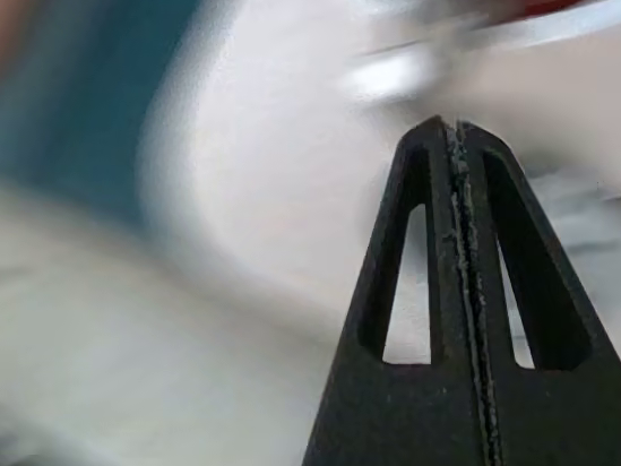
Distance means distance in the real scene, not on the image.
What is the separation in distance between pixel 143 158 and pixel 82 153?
13.8cm

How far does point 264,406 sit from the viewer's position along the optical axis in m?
1.46

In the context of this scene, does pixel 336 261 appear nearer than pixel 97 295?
Yes

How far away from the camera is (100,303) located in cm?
173.8

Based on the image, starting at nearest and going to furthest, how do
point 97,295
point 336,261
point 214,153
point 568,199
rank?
point 568,199 → point 336,261 → point 214,153 → point 97,295

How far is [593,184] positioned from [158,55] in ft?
2.91

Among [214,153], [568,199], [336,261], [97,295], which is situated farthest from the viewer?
[97,295]

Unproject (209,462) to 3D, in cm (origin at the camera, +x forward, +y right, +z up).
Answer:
(148.7, -19.3, -44.8)

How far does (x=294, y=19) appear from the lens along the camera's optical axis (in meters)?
0.65

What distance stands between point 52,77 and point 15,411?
0.88m

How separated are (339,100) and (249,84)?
0.10 metres

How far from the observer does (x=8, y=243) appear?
1.95m

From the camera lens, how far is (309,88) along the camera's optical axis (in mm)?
623

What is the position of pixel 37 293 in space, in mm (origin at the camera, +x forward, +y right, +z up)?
(1847, -657, -142)

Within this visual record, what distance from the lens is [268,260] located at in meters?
0.60

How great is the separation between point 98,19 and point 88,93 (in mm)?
145

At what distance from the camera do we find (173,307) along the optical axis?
1625 mm

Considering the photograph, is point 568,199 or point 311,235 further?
point 311,235

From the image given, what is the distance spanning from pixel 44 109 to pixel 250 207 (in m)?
0.80

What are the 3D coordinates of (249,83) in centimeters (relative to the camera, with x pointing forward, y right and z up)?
(65.9, -5.4, 13.7)

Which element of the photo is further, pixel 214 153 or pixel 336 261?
pixel 214 153

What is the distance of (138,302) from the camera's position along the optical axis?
1.68m

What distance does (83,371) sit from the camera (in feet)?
5.62
